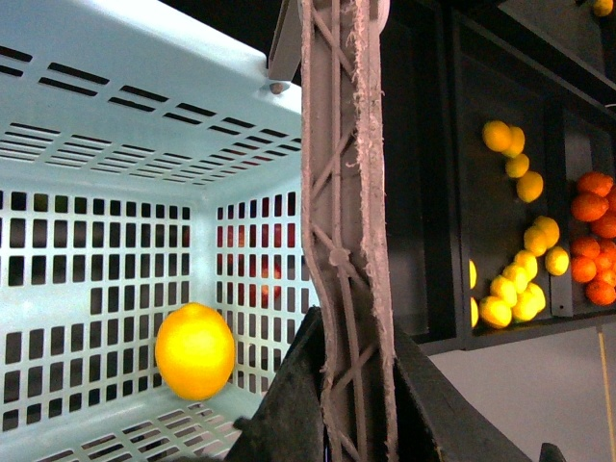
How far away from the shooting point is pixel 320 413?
0.065 metres

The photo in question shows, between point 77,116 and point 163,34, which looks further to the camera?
point 77,116

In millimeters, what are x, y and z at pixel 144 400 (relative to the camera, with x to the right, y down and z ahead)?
(-140, 142, 327)

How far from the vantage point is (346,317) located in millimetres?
72

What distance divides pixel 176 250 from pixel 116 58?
0.737 feet

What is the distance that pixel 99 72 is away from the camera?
160 mm

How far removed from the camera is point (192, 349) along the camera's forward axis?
0.310 meters

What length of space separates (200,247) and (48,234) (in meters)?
0.123

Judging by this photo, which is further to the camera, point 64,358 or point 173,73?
point 64,358

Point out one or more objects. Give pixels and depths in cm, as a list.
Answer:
- handle [341, 193]: 7.7 cm
- basket [96, 240]: 31.4 cm
- bright-yellow oval lemon [195, 351]: 31.1 cm

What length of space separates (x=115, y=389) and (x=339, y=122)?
0.333 meters

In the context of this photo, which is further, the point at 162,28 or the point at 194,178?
the point at 194,178

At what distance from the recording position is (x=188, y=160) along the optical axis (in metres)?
0.279

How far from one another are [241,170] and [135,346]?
176 millimetres

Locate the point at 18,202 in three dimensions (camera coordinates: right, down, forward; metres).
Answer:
(-0.212, -0.024, 0.279)

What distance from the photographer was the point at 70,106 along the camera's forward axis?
18.7 centimetres

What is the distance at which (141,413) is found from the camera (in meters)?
0.313

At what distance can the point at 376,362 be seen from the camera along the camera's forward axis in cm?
7.2
